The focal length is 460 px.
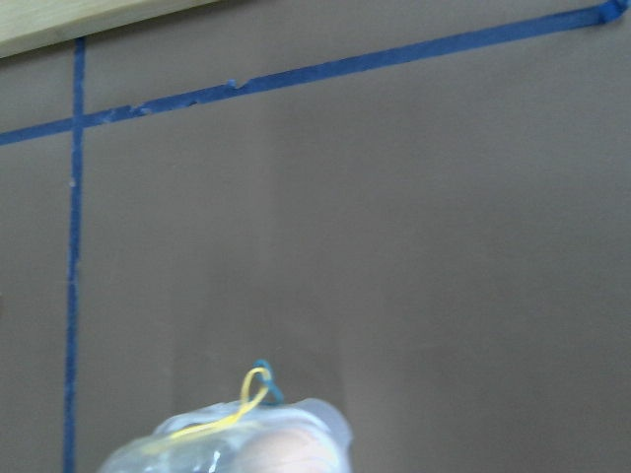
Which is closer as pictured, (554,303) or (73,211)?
(554,303)

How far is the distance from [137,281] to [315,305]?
0.407 feet

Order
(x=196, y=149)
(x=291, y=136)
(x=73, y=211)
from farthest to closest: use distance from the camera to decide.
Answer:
(x=73, y=211)
(x=196, y=149)
(x=291, y=136)

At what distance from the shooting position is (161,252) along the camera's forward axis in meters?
0.296

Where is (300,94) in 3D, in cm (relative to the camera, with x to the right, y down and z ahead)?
(-1.0, -8.6, 27.7)

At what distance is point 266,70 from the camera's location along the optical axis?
28.7cm

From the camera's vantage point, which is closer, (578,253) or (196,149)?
(578,253)

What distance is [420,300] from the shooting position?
9.49 inches

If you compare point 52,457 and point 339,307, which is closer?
point 339,307

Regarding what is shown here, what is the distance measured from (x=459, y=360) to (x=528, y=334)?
3.6 centimetres

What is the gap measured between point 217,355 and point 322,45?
19.8 cm

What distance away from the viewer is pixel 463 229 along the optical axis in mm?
238

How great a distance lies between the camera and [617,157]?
0.220 meters

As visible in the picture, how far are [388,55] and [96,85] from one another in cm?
21.3

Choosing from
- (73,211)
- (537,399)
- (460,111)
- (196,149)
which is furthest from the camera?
(73,211)

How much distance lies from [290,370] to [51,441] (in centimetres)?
18.2

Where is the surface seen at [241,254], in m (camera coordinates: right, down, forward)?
(-0.046, 0.012, 0.278)

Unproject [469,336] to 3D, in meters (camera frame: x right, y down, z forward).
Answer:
(0.078, 0.052, 0.232)

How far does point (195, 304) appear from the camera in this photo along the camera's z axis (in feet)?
0.931

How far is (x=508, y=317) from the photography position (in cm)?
22.7

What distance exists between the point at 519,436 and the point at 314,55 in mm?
236

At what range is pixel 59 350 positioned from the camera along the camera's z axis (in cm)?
31.3

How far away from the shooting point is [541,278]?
224mm
